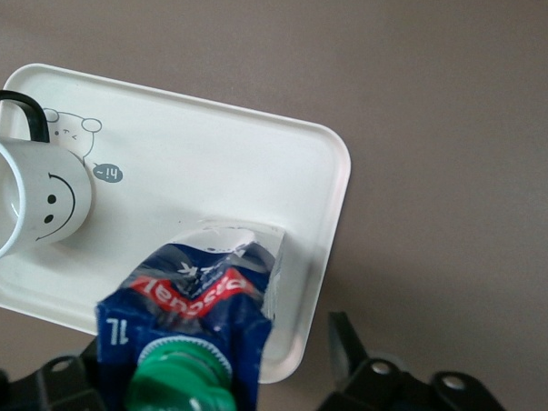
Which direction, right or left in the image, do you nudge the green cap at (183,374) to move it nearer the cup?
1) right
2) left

2

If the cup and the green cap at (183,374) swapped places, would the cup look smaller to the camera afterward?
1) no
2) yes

1

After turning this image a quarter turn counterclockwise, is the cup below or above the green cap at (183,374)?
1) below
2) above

1

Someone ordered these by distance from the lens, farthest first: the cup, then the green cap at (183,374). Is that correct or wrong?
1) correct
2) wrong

1

